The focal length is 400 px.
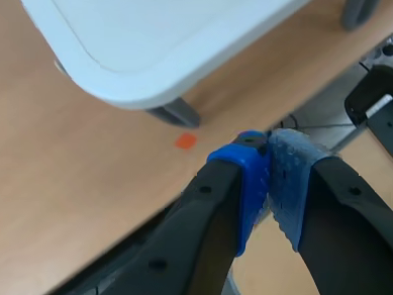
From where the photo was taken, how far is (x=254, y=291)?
1.530 feet

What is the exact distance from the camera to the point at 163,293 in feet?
0.212

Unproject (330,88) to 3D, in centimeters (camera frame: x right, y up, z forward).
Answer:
(36.3, 16.0, 104.1)

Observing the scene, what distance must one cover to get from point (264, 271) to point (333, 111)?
68.1cm

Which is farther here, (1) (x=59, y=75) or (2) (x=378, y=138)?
(1) (x=59, y=75)

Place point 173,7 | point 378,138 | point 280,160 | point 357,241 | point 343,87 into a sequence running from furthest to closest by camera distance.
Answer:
point 343,87 > point 378,138 > point 173,7 > point 280,160 > point 357,241

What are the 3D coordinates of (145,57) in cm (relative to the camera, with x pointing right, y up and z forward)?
(-3.6, 6.5, 29.0)

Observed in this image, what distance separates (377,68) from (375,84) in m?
0.029

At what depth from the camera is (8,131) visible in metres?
0.568

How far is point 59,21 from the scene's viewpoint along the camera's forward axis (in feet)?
0.987

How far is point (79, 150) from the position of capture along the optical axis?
544 mm

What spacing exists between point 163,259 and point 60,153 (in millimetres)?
508

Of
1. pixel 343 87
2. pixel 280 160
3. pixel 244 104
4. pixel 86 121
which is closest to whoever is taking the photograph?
pixel 280 160

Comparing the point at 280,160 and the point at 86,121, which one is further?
the point at 86,121

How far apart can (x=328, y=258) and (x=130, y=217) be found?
44.7 cm

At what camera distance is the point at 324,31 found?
19.14 inches

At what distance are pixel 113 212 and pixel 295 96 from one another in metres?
0.276

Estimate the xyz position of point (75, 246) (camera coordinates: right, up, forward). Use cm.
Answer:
(-15.6, -12.9, 53.4)

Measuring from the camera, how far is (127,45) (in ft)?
0.963

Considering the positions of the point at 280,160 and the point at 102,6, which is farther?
the point at 102,6

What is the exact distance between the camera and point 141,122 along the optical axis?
0.529 metres

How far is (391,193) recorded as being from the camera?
1.453 feet

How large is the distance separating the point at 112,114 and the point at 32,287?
24.7cm
